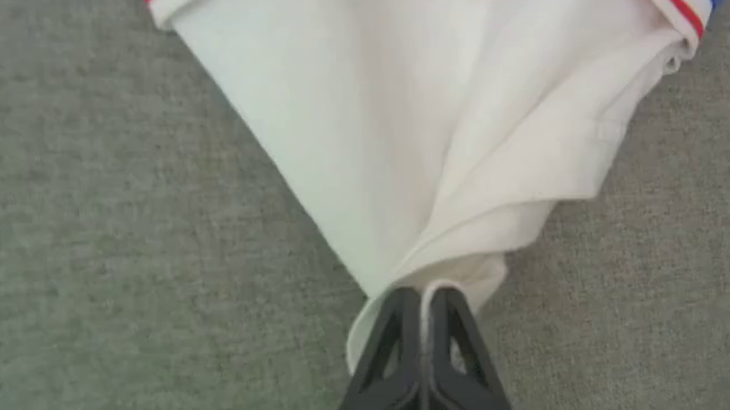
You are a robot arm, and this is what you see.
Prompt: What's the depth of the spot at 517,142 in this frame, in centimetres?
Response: 12.6 cm from the camera.

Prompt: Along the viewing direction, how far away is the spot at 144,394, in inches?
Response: It's 4.4 in away.

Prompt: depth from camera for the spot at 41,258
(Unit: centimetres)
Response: Approximately 11.1 cm.

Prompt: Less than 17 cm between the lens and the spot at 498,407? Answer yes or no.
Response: yes

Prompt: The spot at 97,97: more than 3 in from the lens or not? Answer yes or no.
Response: yes

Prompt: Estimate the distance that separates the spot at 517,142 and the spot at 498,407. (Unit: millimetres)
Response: Close to 70 mm.

